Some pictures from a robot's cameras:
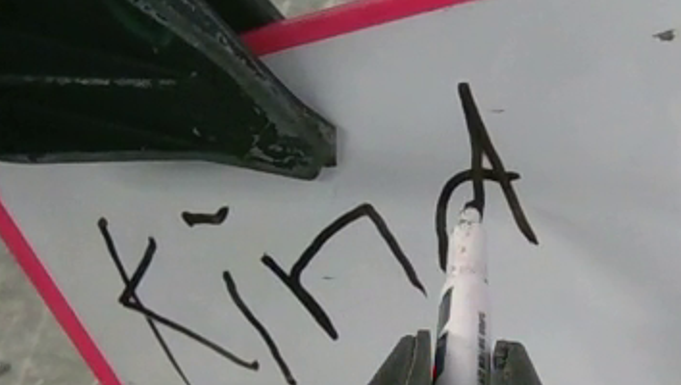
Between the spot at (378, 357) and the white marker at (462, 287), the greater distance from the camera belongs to the spot at (378, 357).
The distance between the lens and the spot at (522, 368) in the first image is 0.121 m.
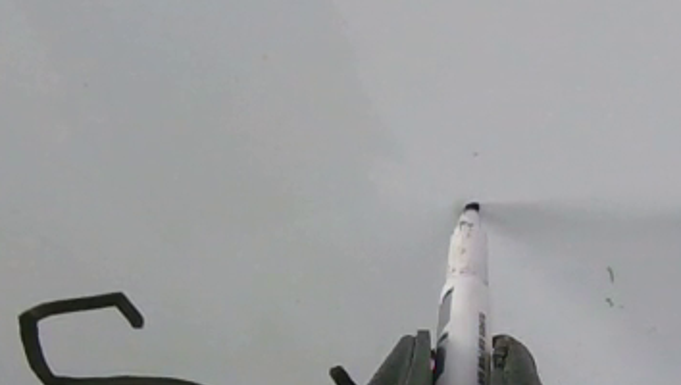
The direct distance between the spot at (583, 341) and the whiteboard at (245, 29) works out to 0.106 m.
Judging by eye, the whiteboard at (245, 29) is 0.166 m from the camera.
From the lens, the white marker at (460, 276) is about 0.162 m away.
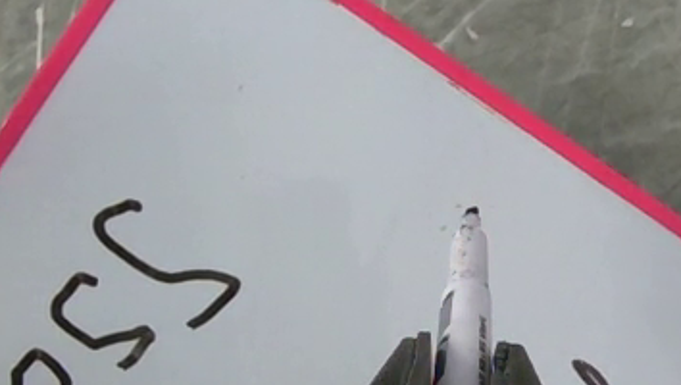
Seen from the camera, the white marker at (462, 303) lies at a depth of 0.151 m.
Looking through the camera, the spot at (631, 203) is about 0.265 m away.
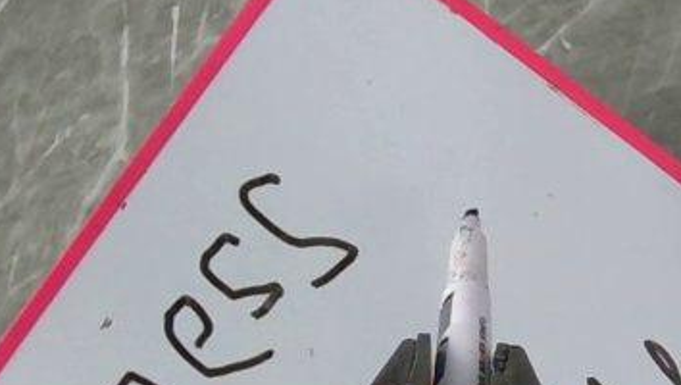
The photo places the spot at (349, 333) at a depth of 0.293 m.
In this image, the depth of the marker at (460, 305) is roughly 0.151 m.
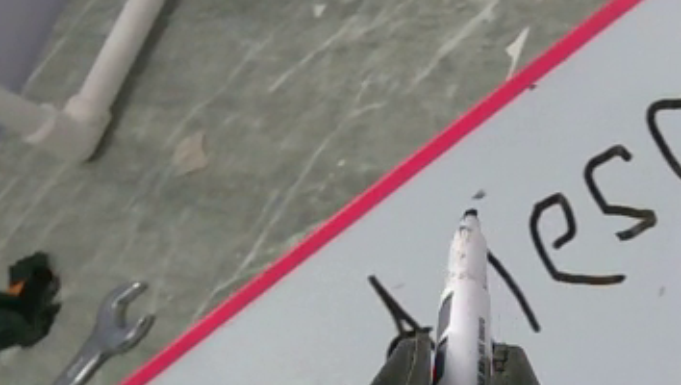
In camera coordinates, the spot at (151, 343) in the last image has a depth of 0.601 m.
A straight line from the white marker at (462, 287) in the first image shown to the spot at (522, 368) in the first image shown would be 0.038 m long.
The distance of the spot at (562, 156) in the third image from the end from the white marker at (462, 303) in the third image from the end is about 0.128 m.
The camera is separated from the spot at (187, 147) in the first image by 0.212 m.
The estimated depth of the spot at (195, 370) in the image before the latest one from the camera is 0.295 m.
